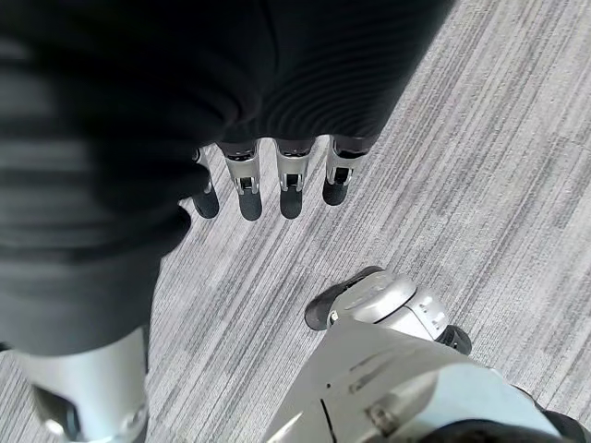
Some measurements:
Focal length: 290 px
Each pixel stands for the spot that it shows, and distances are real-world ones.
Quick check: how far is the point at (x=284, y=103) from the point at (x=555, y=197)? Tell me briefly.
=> Straight line: 0.659 m.
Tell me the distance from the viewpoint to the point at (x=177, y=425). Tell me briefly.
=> Looks like 0.578 m.
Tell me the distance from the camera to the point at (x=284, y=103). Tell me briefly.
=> Around 0.085 m.
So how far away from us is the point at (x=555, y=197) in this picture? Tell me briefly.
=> It's about 0.523 m away.
